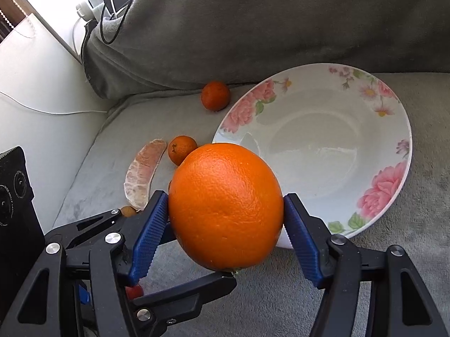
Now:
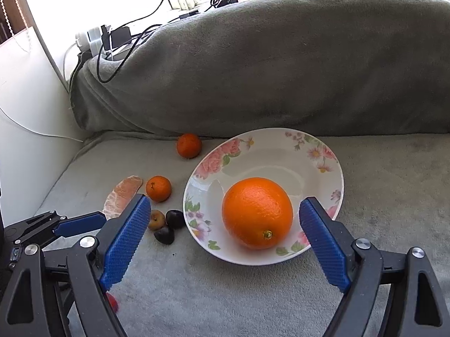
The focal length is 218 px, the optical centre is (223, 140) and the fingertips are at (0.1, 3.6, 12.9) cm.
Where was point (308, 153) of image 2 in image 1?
[360, 92]
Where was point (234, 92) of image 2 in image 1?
[258, 24]
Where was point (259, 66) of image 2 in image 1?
out of view
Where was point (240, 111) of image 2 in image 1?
[270, 47]
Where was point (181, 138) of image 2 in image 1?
[205, 89]
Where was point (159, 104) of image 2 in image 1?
[176, 54]
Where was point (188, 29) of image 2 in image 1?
out of view
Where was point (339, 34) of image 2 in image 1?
out of view
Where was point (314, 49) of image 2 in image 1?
out of view
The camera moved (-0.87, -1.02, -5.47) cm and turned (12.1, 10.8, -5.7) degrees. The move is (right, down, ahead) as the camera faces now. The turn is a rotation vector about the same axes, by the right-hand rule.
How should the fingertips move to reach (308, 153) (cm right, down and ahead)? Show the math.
Match in image 1: (360, 92)
Lens distortion: too large to triangulate
Depth ~ 24.7 cm
Right of the camera ~ 10.2 cm
Down from the camera ~ 1.5 cm
From the fingertips = (right, down, depth) - fingertips = (10.2, 1.5, 24.7) - (0.1, 3.6, 12.9) = (10.1, -2.1, 11.8) cm
Between the fingers? no
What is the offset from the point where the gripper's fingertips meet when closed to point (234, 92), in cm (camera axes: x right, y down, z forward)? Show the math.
Match in image 1: (258, 24)
Lens distortion: too large to triangulate
Depth ~ 29.0 cm
Right of the camera = (x - centre x) * depth / focal length = (234 - 223) * 29.0 / 218 = 1.5 cm
Down from the camera = (y - centre y) * depth / focal length = (92 - 140) * 29.0 / 218 = -6.4 cm
From the fingertips = (right, down, depth) - fingertips = (1.5, -6.4, 29.0) - (0.1, 3.6, 12.9) = (1.4, -10.0, 16.1) cm
Between the fingers? no
